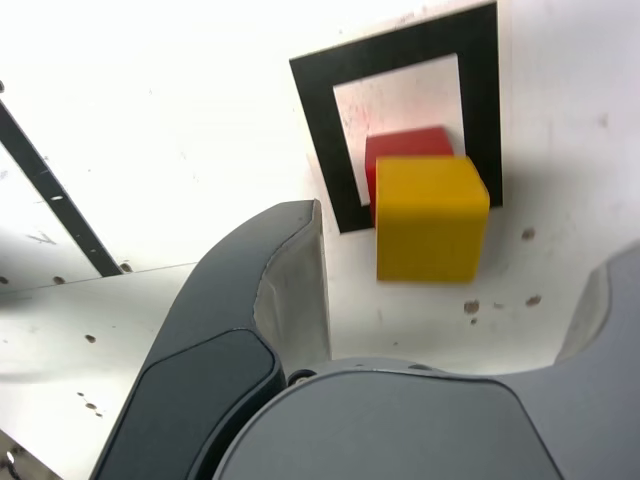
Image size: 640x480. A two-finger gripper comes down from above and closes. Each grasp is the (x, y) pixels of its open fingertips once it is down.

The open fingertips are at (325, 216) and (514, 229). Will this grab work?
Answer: Yes

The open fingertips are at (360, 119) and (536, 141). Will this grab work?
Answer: No

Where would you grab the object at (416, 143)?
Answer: [[351, 208], [493, 203]]

